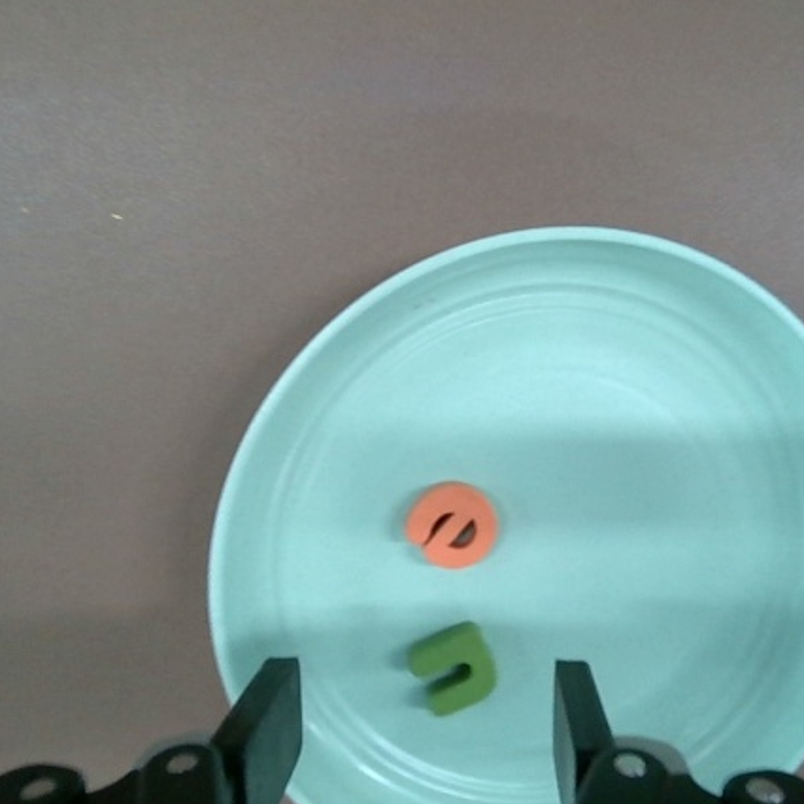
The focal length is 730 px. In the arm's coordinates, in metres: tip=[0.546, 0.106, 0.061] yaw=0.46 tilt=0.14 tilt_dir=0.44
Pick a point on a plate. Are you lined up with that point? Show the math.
Plate: at (665, 440)
Where the gripper would land: (414, 605)
Offset right in the image ≈ 0.079 m
Offset up in the image ≈ 0.048 m
Image right, in the arm's axes = (cos(yaw), sin(yaw)) = (cos(0.46), sin(0.46)) = (0.896, 0.444)
Image up, in the arm's axes = (-sin(yaw), cos(yaw)) = (-0.444, 0.896)
Move = offset right × image right + offset up × image up = 0.079 × (0.896, 0.444) + 0.048 × (-0.444, 0.896) = (0.049, 0.078) m
Target = tip + move = (0.546, 0.106) + (0.049, 0.078) = (0.595, 0.184) m
Length of the move = √(0.049² + 0.078²) = 0.092 m
Lined up (within 0.02 m)? 0.092 ≥ 0.02, so no
